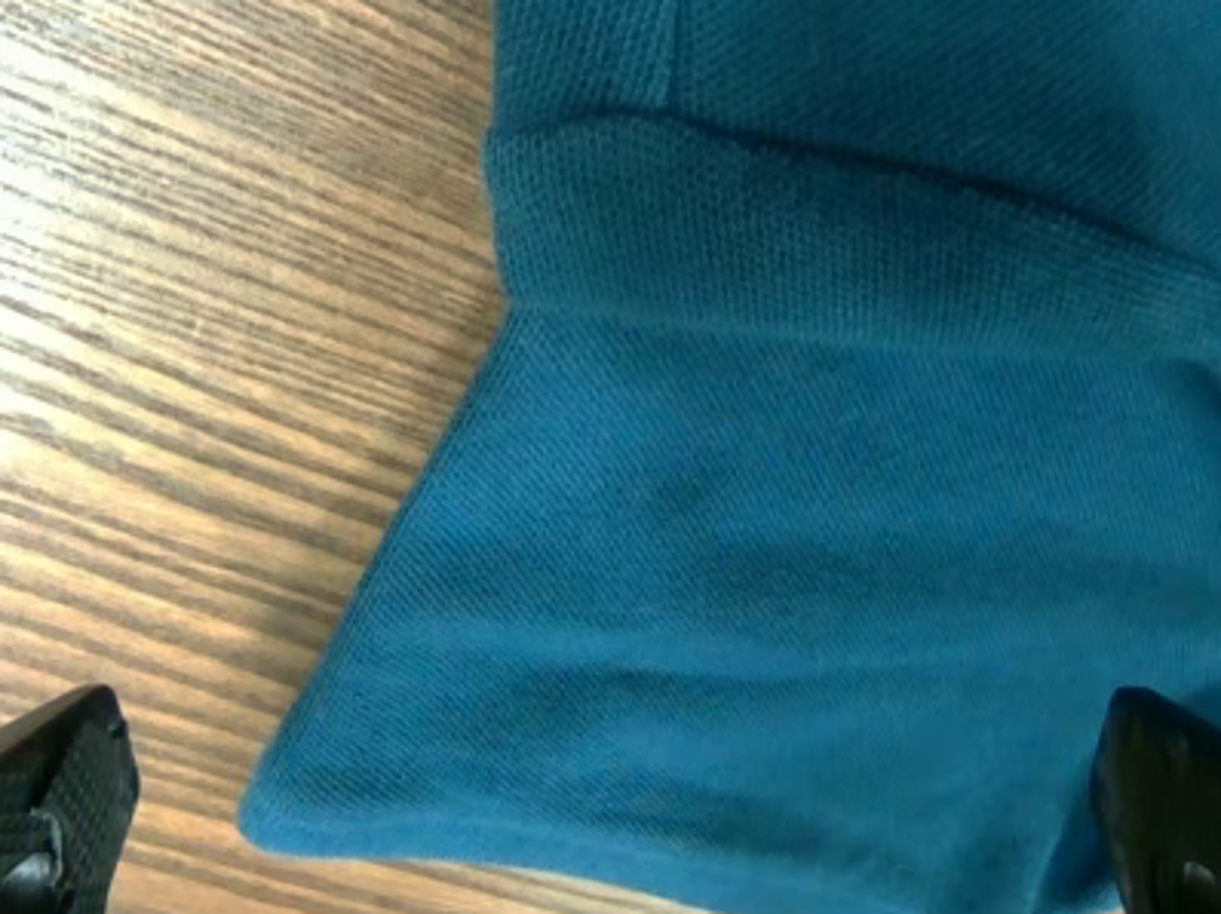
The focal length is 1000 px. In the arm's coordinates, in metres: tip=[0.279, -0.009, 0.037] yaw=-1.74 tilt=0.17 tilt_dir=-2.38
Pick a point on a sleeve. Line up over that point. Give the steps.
Sleeve: pixel (805, 568)
Going straight down, the gripper lands at: (567, 448)
Offset right in the image ≈ 0.036 m
Offset up in the image ≈ -0.028 m
Image right, in the arm's axes = (cos(yaw), sin(yaw)) = (cos(-1.74), sin(-1.74)) = (-0.168, -0.986)
Image up, in the arm's axes = (-sin(yaw), cos(yaw)) = (0.986, -0.168)
Move = offset right × image right + offset up × image up = 0.036 × (-0.168, -0.986) + (-0.028) × (0.986, -0.168) = (-0.034, -0.031) m
New position = tip + move = (0.279, -0.009) + (-0.034, -0.031) = (0.245, -0.040) m
Length of the move = √((-0.034)² + (-0.031)²) = 0.046 m
Lined up before moving (within 0.02 m)? 0.046 ≥ 0.02, so no
